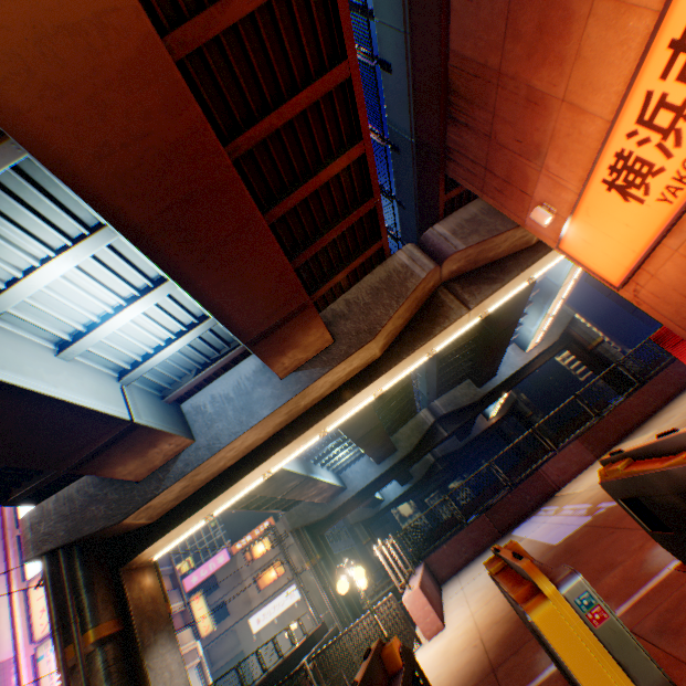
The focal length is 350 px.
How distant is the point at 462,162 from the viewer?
381 inches

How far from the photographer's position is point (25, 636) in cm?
1982

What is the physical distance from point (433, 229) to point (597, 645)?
39.5 feet

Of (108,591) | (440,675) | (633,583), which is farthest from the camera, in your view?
(108,591)

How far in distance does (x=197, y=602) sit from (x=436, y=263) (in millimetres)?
35434

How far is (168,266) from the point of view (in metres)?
6.48

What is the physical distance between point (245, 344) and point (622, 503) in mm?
7985

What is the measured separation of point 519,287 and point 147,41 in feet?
42.5

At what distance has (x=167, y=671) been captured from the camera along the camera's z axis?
34.4 feet

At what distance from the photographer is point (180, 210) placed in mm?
5888

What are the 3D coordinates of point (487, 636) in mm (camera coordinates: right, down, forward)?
(2371, 4820, 5733)

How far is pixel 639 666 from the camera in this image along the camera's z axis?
2208 millimetres

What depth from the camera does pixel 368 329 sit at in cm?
1144

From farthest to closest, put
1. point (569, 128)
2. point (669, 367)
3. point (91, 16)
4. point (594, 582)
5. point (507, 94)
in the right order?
point (669, 367) → point (507, 94) → point (569, 128) → point (594, 582) → point (91, 16)

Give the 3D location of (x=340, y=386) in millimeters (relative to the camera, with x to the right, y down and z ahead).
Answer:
(-79, 1519, 12363)

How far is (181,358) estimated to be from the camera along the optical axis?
1065 centimetres

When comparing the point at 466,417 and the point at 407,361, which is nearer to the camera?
the point at 407,361

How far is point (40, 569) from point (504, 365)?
36.5 m

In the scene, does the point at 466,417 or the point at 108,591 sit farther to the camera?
the point at 466,417

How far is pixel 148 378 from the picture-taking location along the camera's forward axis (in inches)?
405

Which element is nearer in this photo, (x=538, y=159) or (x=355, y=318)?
(x=538, y=159)

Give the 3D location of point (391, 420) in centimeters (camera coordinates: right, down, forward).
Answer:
(392, 627, 2845)

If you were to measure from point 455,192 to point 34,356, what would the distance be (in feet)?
41.0
